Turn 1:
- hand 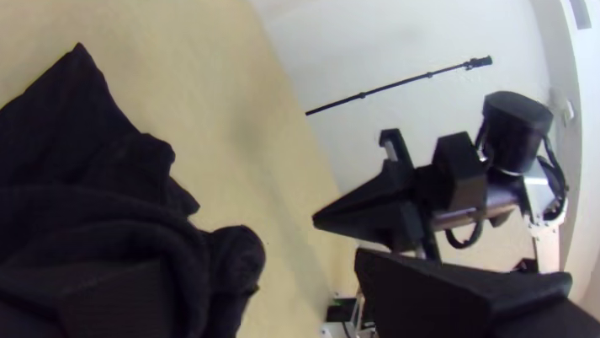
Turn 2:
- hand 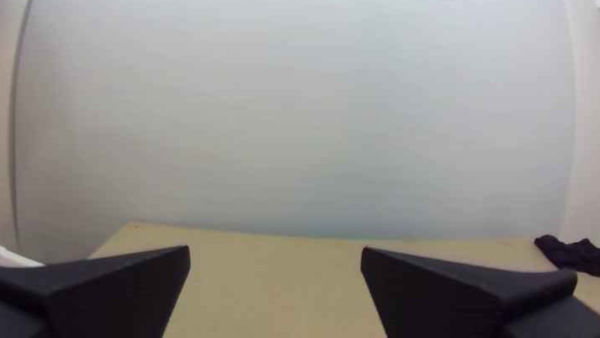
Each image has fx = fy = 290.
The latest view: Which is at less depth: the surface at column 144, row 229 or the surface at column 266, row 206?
Of the two, the surface at column 144, row 229 and the surface at column 266, row 206, the one nearest the camera is the surface at column 144, row 229.

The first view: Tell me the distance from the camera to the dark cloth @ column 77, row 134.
The dark cloth @ column 77, row 134 lies at roughly 18.0 cm from the camera.

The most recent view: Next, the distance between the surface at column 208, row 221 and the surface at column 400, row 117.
From the surface at column 208, row 221 to the surface at column 400, row 117 it is 47.7 cm.

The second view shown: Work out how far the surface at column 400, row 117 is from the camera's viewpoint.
The photo places the surface at column 400, row 117 at a depth of 62.0 cm.

